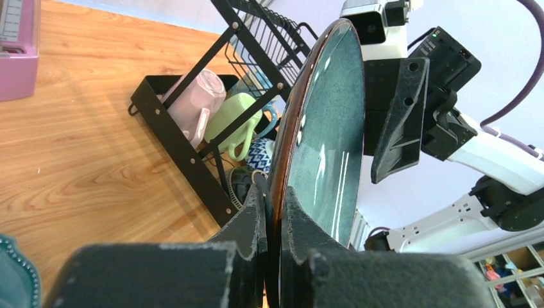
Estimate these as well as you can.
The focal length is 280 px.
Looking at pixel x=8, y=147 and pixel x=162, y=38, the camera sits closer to pixel x=8, y=147.
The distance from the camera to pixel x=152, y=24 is 65 cm.
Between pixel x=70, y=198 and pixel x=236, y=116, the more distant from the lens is pixel x=236, y=116.
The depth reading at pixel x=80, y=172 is 35 cm.
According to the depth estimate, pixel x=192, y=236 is 43 cm from the camera.
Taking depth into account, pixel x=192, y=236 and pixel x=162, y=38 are 48 cm apart.
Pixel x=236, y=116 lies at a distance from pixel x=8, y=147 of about 30 cm.
